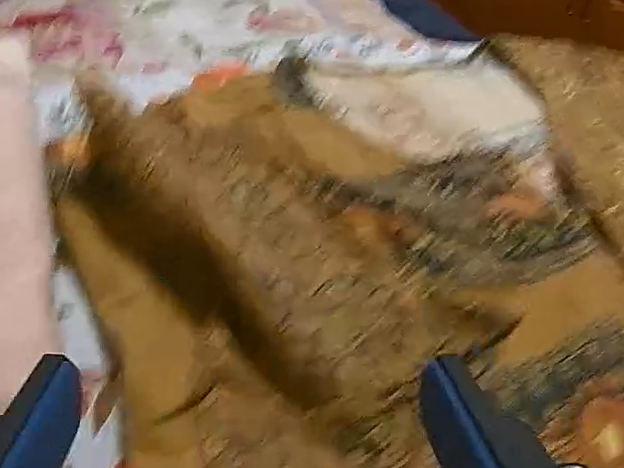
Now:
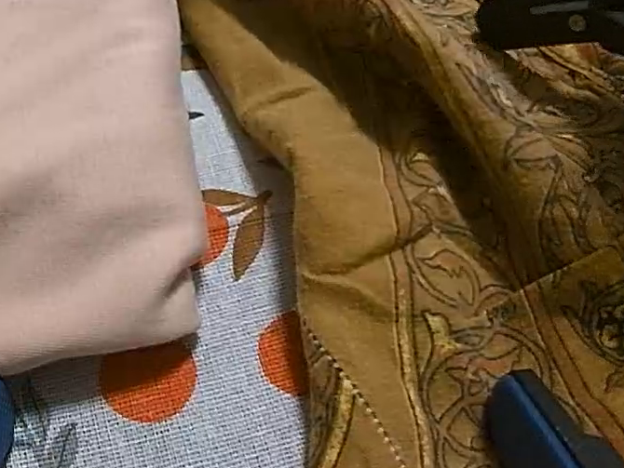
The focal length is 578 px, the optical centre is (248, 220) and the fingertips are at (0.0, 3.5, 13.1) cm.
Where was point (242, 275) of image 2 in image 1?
[99, 429]
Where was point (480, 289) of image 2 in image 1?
[259, 429]
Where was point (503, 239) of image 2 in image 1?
[277, 389]
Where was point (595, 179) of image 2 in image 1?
[357, 344]
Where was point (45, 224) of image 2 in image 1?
out of view
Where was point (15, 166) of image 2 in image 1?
out of view
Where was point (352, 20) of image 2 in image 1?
[178, 232]
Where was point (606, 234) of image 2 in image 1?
[352, 387]
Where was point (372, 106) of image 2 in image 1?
[190, 293]
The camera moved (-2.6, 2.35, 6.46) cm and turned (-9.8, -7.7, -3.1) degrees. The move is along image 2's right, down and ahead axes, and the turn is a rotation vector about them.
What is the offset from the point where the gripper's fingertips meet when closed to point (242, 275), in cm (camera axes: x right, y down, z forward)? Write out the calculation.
Match in image 1: (99, 429)
Lens distortion: too large to triangulate
Depth ≈ 13.0 cm
Right of the camera = (x − centre x) × depth ÷ focal length = (242 − 248) × 13.0 ÷ 578 = -0.1 cm
Down from the camera = (y − centre y) × depth ÷ focal length = (275 − 220) × 13.0 ÷ 578 = 1.2 cm
From the fingertips = (right, down, depth) − fingertips = (-0.1, 1.2, 13.0) − (0.0, 3.5, 13.1) = (-0.1, -2.3, -0.1) cm
Would closing now pinch that exact spot? no
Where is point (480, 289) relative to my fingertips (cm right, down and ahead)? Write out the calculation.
Match in image 1: (259, 429)
Lens distortion: too large to triangulate
Depth ≈ 11.6 cm
Right of the camera ≈ 4.9 cm
Down from the camera ≈ 1.5 cm
From the fingertips = (right, down, depth) − fingertips = (4.9, 1.5, 11.6) − (0.0, 3.5, 13.1) = (4.9, -2.0, -1.5) cm
Would closing now pinch that exact spot? no
